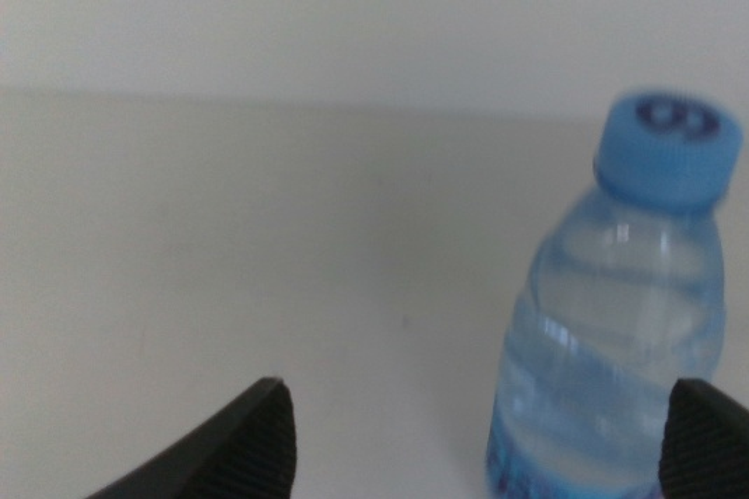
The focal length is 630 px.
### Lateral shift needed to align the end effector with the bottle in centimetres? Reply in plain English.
For the bottle: 3.4 cm to the right.

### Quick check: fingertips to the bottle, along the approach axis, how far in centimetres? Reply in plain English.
5.3 cm forward.

